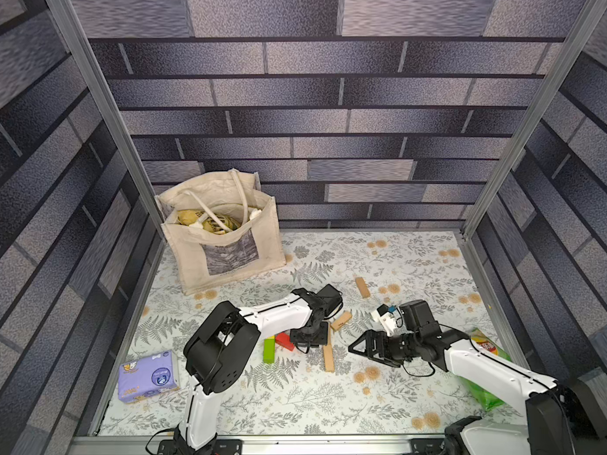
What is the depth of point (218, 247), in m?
0.88
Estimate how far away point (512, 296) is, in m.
1.02
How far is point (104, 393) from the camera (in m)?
0.90
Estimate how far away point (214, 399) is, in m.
0.58
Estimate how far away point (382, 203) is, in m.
1.18
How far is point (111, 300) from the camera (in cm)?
92.8
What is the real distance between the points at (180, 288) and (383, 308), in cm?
65.9
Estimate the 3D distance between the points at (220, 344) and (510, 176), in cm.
104.1
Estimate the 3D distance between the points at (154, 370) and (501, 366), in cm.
78.2
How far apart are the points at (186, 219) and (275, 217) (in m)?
0.26
